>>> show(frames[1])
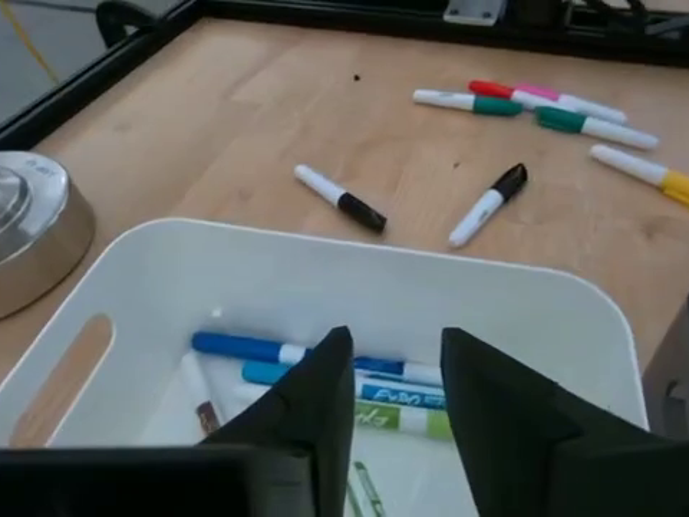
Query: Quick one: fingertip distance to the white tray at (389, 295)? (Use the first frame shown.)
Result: 86 mm
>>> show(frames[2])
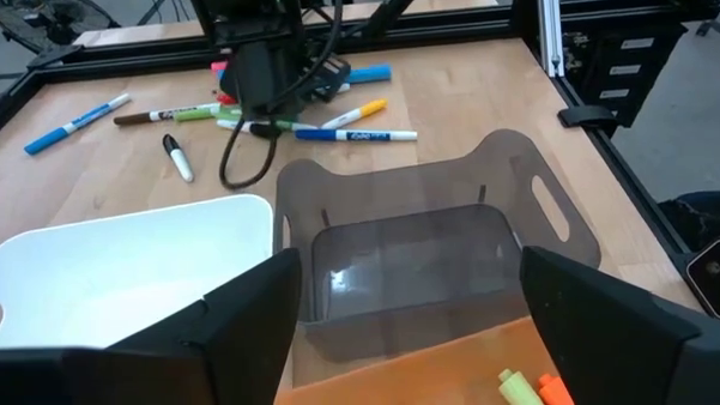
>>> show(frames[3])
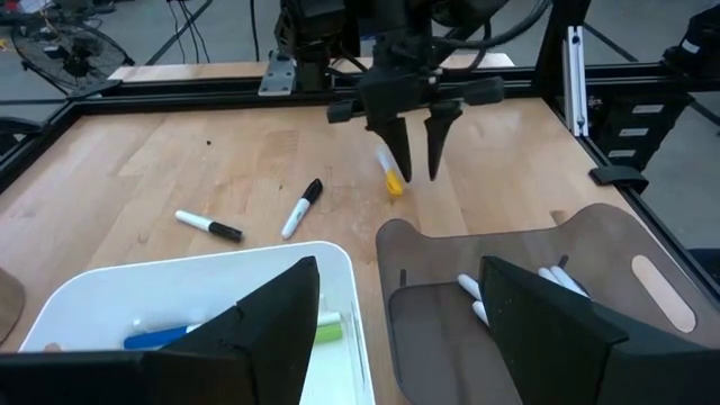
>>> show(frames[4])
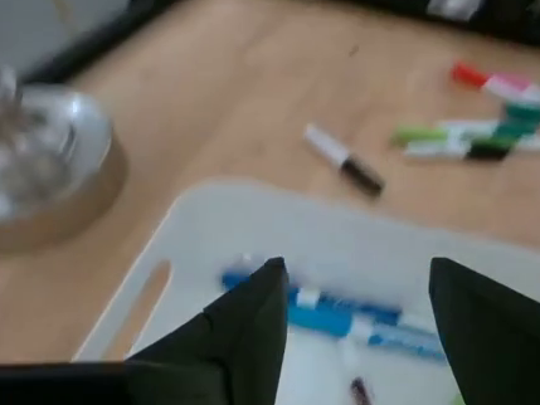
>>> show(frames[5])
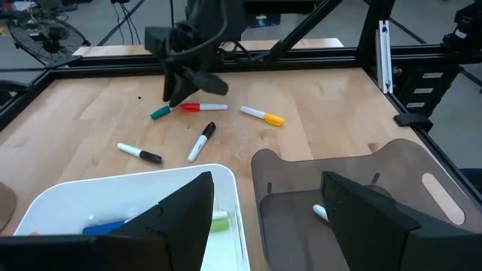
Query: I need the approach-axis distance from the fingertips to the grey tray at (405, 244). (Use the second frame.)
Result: 204 mm
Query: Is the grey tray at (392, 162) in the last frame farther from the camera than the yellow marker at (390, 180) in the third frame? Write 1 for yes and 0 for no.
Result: 0
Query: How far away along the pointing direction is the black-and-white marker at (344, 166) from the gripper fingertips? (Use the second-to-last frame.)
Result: 208 mm
